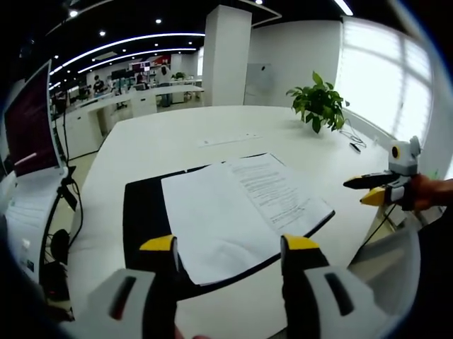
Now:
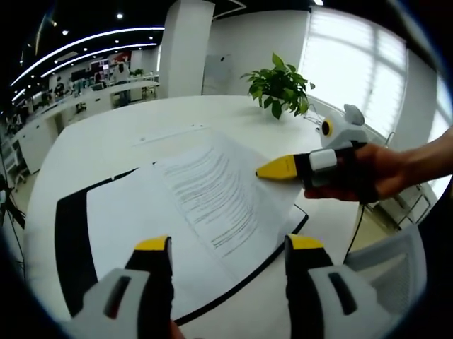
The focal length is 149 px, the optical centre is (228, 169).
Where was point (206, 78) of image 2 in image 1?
[247, 86]
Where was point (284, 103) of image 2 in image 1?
[323, 119]
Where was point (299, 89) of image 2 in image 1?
[335, 106]
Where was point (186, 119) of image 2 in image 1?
[240, 128]
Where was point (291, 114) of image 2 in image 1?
[329, 129]
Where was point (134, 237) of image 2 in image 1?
[212, 214]
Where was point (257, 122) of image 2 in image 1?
[299, 135]
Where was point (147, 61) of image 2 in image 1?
[187, 65]
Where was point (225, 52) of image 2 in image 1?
[264, 61]
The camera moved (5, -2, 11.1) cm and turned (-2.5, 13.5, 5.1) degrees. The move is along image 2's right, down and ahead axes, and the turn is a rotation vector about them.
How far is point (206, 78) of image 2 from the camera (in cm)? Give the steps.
Match in image 1: (247, 86)
Lens distortion: too large to triangulate
Depth by eye ≈ 308.1 cm
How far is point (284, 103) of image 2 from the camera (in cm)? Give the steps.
Match in image 1: (323, 119)
Lens distortion: too large to triangulate
Depth by eye ≈ 70.7 cm
